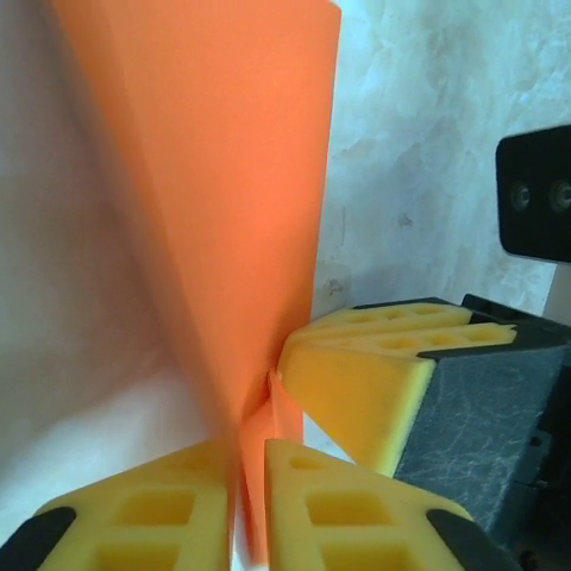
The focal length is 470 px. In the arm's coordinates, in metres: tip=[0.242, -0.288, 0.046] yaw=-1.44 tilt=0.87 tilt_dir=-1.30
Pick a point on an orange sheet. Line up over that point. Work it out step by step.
Orange sheet: at (212, 92)
Where the gripper would land: (150, 400)
Offset right in the picture ≈ 0.020 m
Offset up in the picture ≈ 0.070 m
Picture right, in the arm's axes = (cos(yaw), sin(yaw)) = (cos(-1.44), sin(-1.44)) = (0.130, -0.991)
Picture up, in the arm's axes = (-sin(yaw), cos(yaw)) = (0.991, 0.130)
Move = offset right × picture right + offset up × picture up = 0.020 × (0.130, -0.991) + 0.070 × (0.991, 0.130) = (0.072, -0.011) m
New position = tip + move = (0.242, -0.288) + (0.072, -0.011) = (0.314, -0.299) m
Length of the move = √(0.072² + (-0.011)²) = 0.073 m
Already lined up (within 0.02 m)? 0.073 ≥ 0.02, so no
